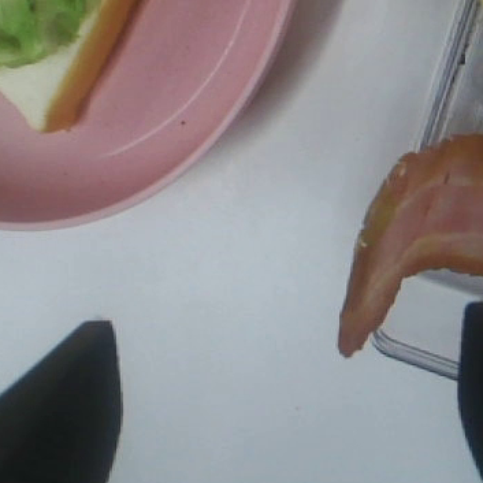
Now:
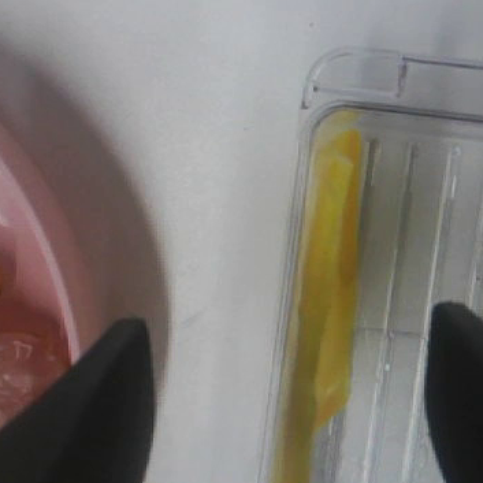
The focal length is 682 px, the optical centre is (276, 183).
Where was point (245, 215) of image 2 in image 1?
out of view
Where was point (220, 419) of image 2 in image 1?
[395, 31]
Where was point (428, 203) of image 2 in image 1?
out of view
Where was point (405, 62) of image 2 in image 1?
out of view
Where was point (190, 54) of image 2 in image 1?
out of view
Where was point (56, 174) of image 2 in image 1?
out of view
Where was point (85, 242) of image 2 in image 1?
out of view
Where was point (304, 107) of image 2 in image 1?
out of view
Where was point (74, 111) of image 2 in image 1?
out of view
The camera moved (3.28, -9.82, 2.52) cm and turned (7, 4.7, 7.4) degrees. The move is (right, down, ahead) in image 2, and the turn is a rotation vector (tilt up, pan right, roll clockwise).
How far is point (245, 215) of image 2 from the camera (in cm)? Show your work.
Match in image 1: out of view, so can't triangulate
Estimated depth: about 20.2 cm
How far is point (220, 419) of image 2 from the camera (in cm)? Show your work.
Match in image 1: (395, 31)
Lens distortion: small
Corrected for the turn = (395, 31) rotated by (-7, -4.7, -7.4) degrees = (322, 107)
Disparity in y = 107 - 419 = -312 px
Pixels from centre = 107 - 183 = -76 px
Depth = (focal length * move down - pixels from centre * move ahead) / disparity = (682 * (-9.82) - (-76) * 2.52) / (-312) = (-6697.24 - (-191.52)) / (-312) = -6505.72 / (-312) = 20.9 cm
